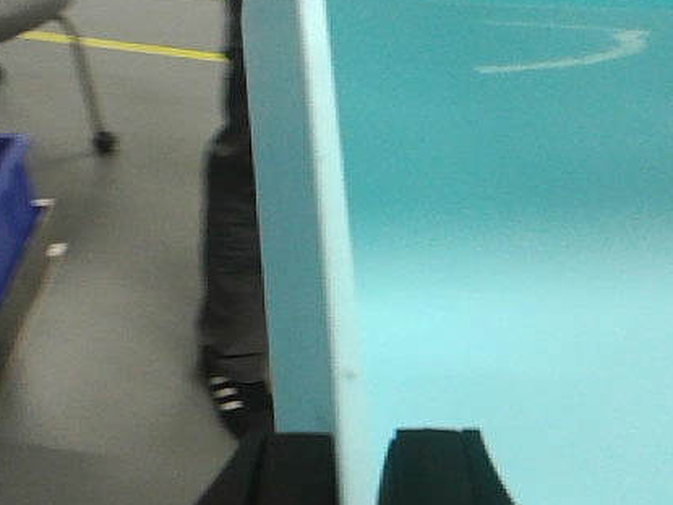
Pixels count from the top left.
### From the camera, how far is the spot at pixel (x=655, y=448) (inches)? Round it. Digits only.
9

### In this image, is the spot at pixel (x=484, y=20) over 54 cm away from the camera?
no

